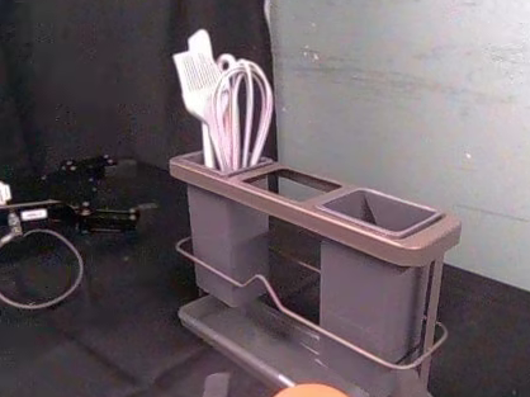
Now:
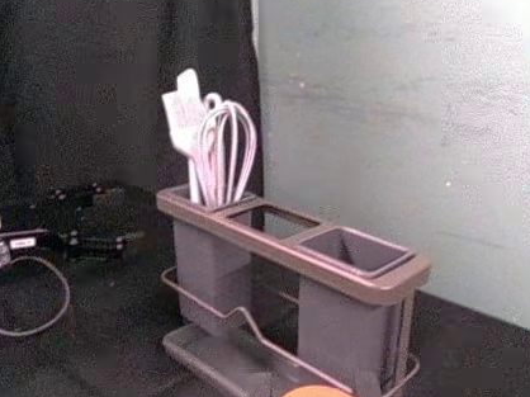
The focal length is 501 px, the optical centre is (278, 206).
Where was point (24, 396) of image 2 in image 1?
[39, 369]
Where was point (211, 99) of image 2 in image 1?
[224, 60]
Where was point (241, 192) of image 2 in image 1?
[257, 157]
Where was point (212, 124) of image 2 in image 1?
[226, 85]
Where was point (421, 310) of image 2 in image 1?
[446, 281]
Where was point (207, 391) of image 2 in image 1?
[225, 363]
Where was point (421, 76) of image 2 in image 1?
[441, 44]
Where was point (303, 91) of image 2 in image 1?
[317, 64]
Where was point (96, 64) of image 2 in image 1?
[106, 38]
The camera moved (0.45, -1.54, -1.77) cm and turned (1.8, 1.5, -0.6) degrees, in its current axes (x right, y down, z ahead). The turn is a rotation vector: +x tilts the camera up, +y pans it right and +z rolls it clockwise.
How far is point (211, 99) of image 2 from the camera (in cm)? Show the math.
Match in image 1: (224, 60)
Lens distortion: small
Corrected for the turn = (224, 60) rotated by (-1.8, -1.5, 0.6) degrees = (213, 76)
Shift in y = 76 − 99 = -23 px
Pixels from centre = 76 − 206 = -130 px
Depth = (focal length × move down − pixels from centre × move ahead) ÷ shift = (501 × (-1.54) − (-130) × (-1.77)) ÷ (-23) = (-771.54 − 230.1) ÷ (-23) = -1001.64 ÷ (-23) = 43.5 cm
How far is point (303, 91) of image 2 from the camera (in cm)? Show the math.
Match in image 1: (317, 64)
Lens distortion: small
Corrected for the turn = (317, 64) rotated by (-1.8, -1.5, 0.6) degrees = (305, 81)
Shift in y = 81 − 91 = -10 px
Pixels from centre = 81 − 206 = -125 px
Depth = (focal length × move down − pixels from centre × move ahead) ÷ shift = (501 × (-1.54) − (-125) × (-1.77)) ÷ (-10) = (-771.54 − 221.25) ÷ (-10) = -992.79 ÷ (-10) = 99.3 cm
